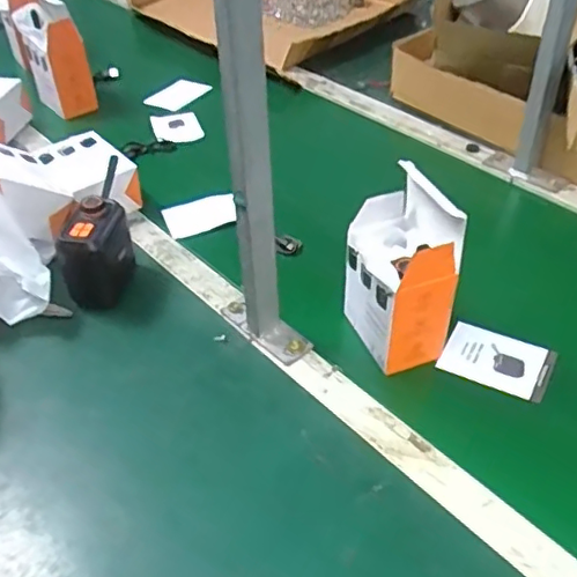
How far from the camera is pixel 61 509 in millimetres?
524

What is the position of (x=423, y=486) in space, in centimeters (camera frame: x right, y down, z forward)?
(11.1, 16.3, 53.6)

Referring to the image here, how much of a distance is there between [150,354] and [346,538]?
279 millimetres

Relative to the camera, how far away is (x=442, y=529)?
0.505 meters

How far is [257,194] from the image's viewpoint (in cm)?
56.8

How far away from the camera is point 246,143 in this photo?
21.05 inches

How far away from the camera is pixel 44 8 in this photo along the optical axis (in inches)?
38.98

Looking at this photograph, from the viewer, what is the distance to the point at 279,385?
2.052 feet

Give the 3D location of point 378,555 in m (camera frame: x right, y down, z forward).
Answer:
(0.069, 0.204, 0.492)

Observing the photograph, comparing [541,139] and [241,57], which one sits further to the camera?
[541,139]

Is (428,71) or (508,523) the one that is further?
(428,71)

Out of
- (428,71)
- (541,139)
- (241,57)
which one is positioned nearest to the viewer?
(241,57)

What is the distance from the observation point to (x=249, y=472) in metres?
0.560

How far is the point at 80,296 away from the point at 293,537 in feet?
1.138

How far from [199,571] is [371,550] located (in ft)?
0.436

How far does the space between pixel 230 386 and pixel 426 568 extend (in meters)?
0.246

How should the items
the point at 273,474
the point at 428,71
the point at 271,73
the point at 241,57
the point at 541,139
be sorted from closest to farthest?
the point at 241,57
the point at 273,474
the point at 541,139
the point at 428,71
the point at 271,73

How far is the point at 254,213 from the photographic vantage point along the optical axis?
577 mm

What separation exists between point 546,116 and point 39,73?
0.738 m

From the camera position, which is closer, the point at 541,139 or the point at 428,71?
the point at 541,139

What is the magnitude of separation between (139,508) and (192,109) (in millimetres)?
695

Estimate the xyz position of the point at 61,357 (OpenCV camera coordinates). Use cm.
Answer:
(-23.5, 7.2, 66.3)

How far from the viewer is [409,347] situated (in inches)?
24.30
